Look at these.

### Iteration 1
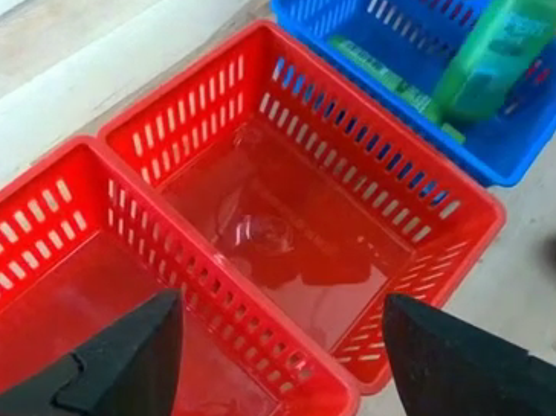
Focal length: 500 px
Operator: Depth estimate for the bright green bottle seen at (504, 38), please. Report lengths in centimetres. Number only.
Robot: 25.2
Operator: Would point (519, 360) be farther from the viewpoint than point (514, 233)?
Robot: No
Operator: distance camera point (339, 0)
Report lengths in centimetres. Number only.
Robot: 31.6

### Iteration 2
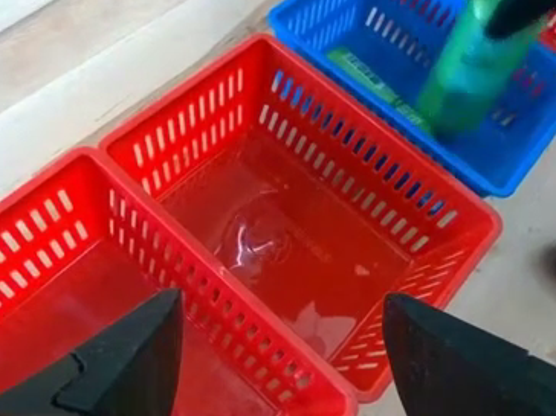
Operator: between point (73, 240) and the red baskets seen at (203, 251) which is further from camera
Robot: point (73, 240)

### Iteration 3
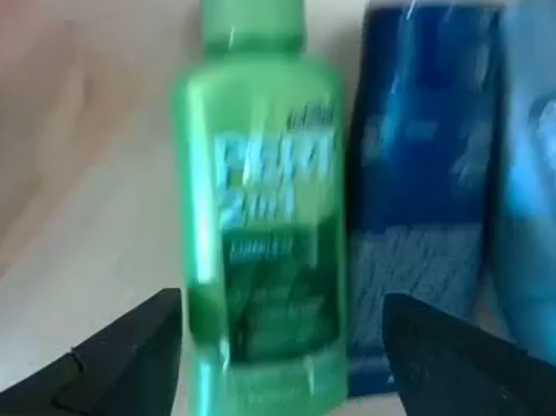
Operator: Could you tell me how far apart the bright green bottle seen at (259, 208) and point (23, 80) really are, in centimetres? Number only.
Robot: 6.2

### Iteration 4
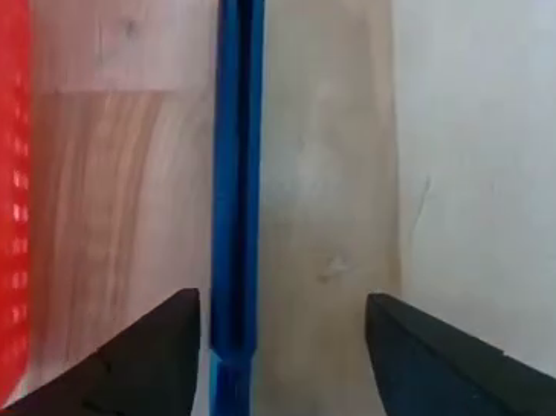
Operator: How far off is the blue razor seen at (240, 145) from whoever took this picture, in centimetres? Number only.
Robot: 11.0

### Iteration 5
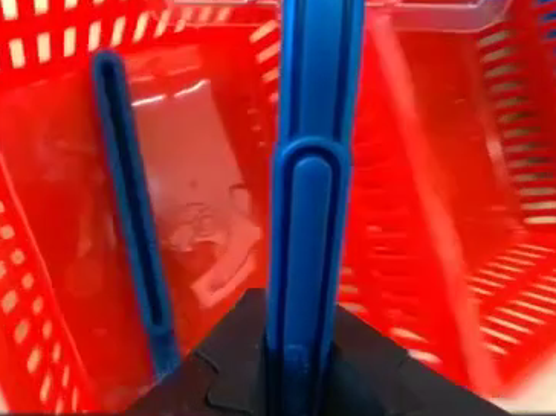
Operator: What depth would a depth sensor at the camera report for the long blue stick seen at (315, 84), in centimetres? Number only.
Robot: 6.1
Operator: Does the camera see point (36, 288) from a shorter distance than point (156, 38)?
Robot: Yes
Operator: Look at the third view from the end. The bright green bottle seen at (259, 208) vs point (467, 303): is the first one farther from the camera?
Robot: No
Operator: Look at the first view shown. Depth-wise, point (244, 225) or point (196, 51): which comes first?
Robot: point (244, 225)
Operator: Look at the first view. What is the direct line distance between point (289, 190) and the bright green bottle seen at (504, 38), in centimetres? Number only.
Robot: 12.9
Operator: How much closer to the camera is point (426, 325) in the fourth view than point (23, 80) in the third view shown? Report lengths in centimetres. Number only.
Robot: 2.0
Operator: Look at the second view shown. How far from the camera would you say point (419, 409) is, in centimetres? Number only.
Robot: 9.1
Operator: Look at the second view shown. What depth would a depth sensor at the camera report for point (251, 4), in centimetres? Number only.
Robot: 35.0
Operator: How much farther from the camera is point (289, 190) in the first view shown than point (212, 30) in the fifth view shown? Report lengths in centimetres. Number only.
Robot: 11.2
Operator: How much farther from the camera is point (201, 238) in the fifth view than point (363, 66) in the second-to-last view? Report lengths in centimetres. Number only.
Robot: 4.4
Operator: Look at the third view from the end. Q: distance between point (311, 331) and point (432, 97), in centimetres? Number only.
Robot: 5.5
